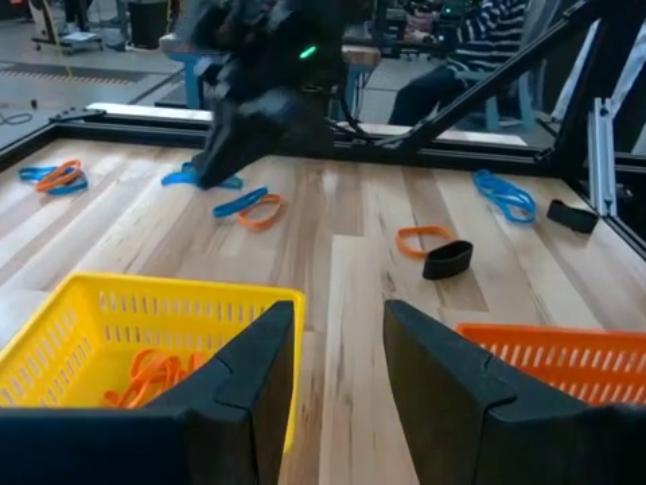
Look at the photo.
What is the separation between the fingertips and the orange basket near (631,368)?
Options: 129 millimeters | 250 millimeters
250 millimeters

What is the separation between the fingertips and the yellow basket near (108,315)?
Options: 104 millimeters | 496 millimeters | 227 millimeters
227 millimeters

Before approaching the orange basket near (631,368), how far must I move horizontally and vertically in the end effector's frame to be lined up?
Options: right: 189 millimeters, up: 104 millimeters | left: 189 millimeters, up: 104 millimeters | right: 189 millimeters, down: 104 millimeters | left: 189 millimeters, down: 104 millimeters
right: 189 millimeters, down: 104 millimeters

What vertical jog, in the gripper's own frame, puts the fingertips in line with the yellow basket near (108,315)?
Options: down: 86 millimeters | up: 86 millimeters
down: 86 millimeters

